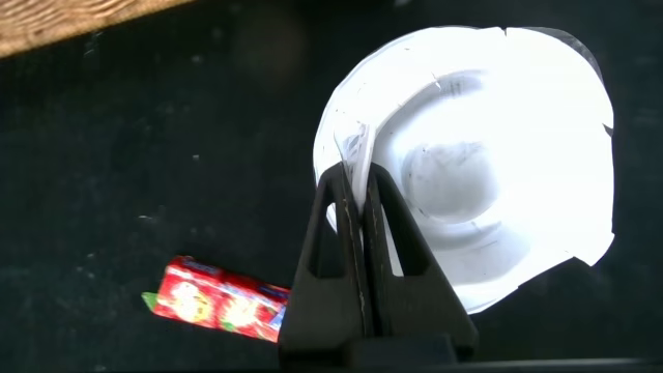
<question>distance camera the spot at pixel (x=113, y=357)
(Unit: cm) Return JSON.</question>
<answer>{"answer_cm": 19.2}</answer>
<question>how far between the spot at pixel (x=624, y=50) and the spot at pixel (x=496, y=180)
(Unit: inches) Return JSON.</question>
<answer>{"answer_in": 6.1}</answer>
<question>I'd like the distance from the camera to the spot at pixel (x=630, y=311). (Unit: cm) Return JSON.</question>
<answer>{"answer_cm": 23.5}</answer>
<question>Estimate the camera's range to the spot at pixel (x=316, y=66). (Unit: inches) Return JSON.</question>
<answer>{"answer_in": 7.2}</answer>
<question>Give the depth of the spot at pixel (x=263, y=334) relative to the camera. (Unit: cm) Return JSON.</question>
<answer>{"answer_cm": 18.3}</answer>
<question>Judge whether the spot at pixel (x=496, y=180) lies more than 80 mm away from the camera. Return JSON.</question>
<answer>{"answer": true}</answer>
